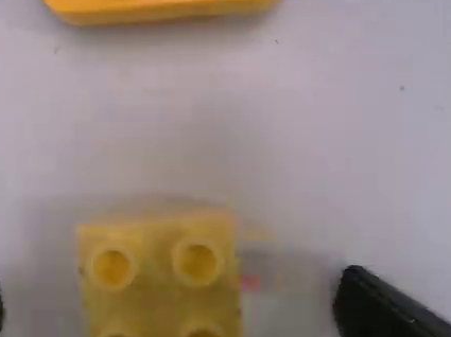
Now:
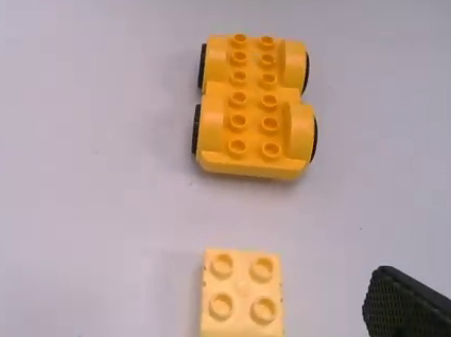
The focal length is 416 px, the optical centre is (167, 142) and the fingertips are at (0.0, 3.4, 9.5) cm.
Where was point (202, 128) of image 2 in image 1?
out of view
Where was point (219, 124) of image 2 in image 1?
out of view
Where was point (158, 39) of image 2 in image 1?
out of view
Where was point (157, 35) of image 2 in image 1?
out of view
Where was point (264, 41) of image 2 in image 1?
out of view
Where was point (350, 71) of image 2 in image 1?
out of view
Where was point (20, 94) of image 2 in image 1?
out of view
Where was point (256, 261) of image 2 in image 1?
[178, 255]
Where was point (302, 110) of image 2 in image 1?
out of view
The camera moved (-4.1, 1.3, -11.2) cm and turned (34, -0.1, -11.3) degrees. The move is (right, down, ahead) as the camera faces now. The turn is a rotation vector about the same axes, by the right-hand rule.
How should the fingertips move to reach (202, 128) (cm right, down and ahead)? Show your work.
In image 1: out of view, so can't triangulate
Estimated depth ≈ 19.9 cm
Right of the camera = (x - centre x) × depth / focal length = (202 - 167) × 19.9 / 416 = 1.7 cm
Down from the camera = (y - centre y) × depth / focal length = (128 - 142) × 19.9 / 416 = -0.7 cm
Offset = (right, down, depth) - fingertips = (1.7, -0.7, 19.9) - (0.0, 3.4, 9.5) = (1.7, -4.1, 10.4) cm
Would closing now pinch that exact spot? no
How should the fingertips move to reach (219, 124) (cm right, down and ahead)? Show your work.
In image 1: out of view, so can't triangulate
Estimated depth ≈ 19.9 cm
Right of the camera = (x - centre x) × depth / focal length = (219 - 167) × 19.9 / 416 = 2.5 cm
Down from the camera = (y - centre y) × depth / focal length = (124 - 142) × 19.9 / 416 = -0.9 cm
Offset = (right, down, depth) - fingertips = (2.5, -0.9, 19.9) - (0.0, 3.4, 9.5) = (2.5, -4.3, 10.4) cm
Would closing now pinch that exact spot? no
